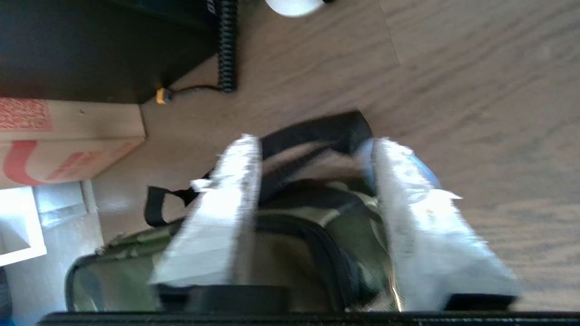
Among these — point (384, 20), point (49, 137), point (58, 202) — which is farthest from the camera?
point (58, 202)

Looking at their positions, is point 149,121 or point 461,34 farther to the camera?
point 149,121

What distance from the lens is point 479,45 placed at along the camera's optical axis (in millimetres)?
228

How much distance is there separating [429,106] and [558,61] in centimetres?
8.6

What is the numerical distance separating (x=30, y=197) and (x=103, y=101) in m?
0.358

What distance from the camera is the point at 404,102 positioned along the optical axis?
26.6 centimetres

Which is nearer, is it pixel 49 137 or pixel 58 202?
pixel 49 137

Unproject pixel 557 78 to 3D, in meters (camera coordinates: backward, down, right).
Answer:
(-0.202, -0.061, 0.186)

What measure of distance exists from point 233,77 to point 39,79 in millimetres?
234

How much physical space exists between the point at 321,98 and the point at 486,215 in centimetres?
18.8

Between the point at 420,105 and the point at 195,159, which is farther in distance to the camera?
the point at 195,159

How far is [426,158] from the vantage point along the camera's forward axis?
0.258m

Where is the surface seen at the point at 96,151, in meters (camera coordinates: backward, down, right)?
(-0.502, -0.025, -0.336)

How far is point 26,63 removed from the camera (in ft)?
1.031

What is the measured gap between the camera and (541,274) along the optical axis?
218 mm

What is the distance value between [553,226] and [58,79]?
0.527 metres

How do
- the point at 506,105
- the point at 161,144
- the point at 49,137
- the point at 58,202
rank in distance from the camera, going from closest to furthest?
the point at 506,105 < the point at 49,137 < the point at 161,144 < the point at 58,202

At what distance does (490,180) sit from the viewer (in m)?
0.230

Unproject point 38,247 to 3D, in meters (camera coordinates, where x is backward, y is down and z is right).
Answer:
(-0.617, 0.175, -0.538)

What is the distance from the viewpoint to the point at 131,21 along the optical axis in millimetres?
291

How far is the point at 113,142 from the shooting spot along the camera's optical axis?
1.603 feet

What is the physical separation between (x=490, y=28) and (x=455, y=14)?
0.029 metres

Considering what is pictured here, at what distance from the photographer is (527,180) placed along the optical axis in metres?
0.216
